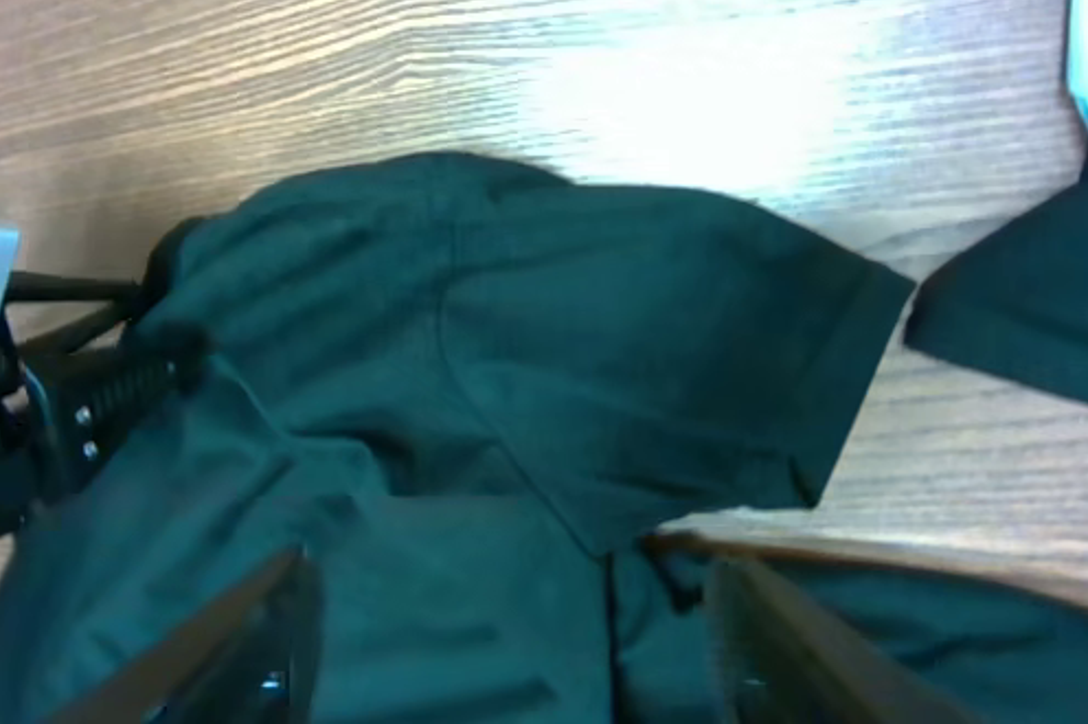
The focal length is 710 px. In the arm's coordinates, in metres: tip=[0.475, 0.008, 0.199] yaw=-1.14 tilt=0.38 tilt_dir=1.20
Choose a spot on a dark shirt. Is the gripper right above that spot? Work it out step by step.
Dark shirt: at (540, 398)
Going straight down, the gripper lands at: (649, 336)
Offset right in the image ≈ -0.045 m
Offset up in the image ≈ -0.029 m
Image right, in the arm's axes = (cos(yaw), sin(yaw)) = (cos(-1.14), sin(-1.14)) = (0.418, -0.909)
Image up, in the arm's axes = (-sin(yaw), cos(yaw)) = (0.909, 0.418)
Move = offset right · image right + offset up · image up = -0.045 · (0.418, -0.909) + (-0.029) · (0.909, 0.418) = (-0.045, 0.029) m
Goal = tip + move = (0.475, 0.008) + (-0.045, 0.029) = (0.430, 0.037) m
Distance to move = √((-0.045)² + 0.029²) = 0.054 m
Lined up (within 0.02 m)? 0.054 ≥ 0.02, so no
